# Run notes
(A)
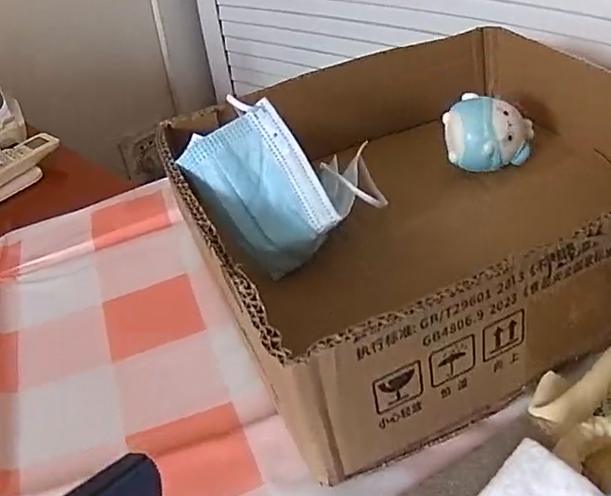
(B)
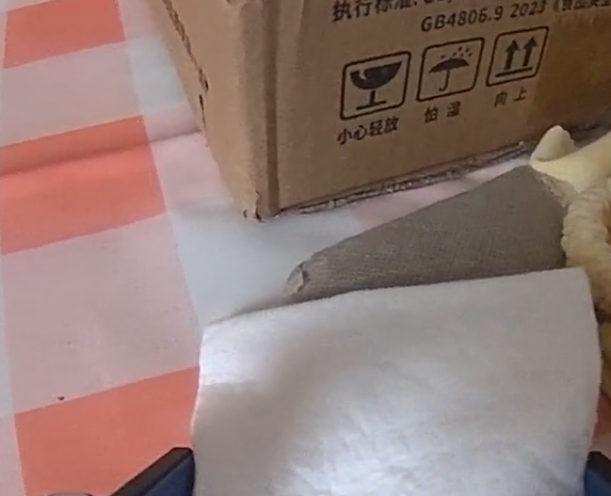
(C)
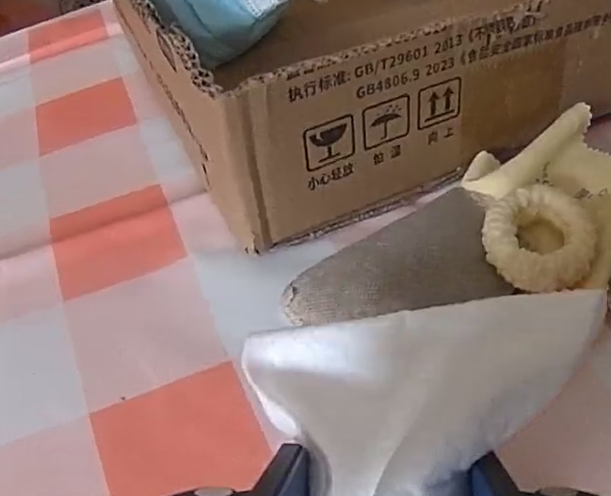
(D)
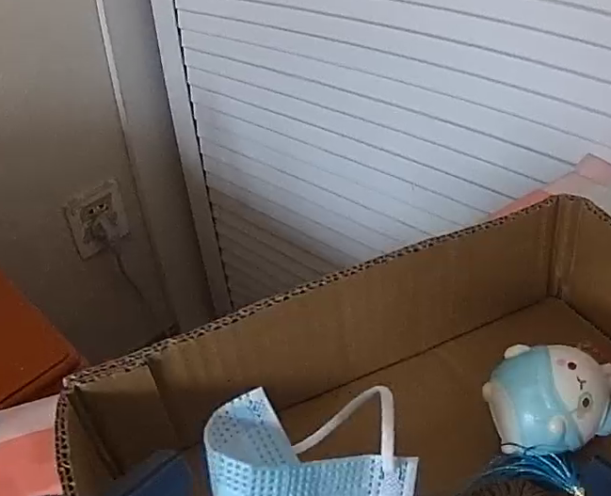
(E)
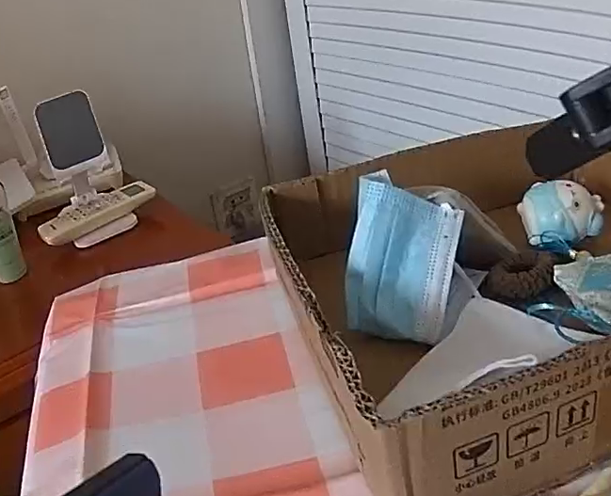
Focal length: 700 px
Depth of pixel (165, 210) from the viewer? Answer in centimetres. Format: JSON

{"answer_cm": 78.0}

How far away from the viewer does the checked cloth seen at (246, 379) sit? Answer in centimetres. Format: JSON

{"answer_cm": 40.6}

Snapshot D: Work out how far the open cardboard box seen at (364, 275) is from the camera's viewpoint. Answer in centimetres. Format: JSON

{"answer_cm": 29.6}

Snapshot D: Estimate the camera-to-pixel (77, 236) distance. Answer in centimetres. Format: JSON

{"answer_cm": 92.8}

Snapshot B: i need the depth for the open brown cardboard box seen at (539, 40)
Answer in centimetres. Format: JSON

{"answer_cm": 19.8}

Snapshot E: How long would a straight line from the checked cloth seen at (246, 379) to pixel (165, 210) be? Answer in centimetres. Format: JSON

{"answer_cm": 41.2}

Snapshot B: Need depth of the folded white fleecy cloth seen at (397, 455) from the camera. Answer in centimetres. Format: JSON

{"answer_cm": 13.5}

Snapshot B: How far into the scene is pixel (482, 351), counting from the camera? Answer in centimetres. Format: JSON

{"answer_cm": 14.3}

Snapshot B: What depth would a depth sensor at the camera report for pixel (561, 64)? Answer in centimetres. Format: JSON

{"answer_cm": 21.0}

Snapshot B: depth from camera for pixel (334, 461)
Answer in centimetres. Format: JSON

{"answer_cm": 13.7}

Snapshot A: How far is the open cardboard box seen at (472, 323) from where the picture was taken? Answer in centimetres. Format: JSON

{"answer_cm": 25.6}

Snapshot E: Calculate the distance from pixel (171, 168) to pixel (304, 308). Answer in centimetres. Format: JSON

{"answer_cm": 78.3}

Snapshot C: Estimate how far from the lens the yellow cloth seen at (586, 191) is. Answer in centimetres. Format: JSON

{"answer_cm": 26.3}

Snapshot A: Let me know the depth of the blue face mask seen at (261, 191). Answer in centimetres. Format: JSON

{"answer_cm": 35.6}

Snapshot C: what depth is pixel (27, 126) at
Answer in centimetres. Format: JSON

{"answer_cm": 37.2}

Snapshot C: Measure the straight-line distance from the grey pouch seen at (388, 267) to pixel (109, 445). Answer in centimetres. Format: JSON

{"answer_cm": 11.5}

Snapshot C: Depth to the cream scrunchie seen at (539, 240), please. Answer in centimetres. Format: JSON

{"answer_cm": 24.7}

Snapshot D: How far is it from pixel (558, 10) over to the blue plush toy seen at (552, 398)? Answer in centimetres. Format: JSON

{"answer_cm": 31.5}

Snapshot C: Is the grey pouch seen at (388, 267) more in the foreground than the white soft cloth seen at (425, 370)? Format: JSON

{"answer": false}

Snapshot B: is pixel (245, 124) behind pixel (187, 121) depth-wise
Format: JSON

{"answer": false}

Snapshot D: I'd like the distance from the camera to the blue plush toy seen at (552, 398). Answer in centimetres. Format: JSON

{"answer_cm": 24.8}

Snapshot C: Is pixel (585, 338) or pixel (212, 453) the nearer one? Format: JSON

{"answer": "pixel (585, 338)"}

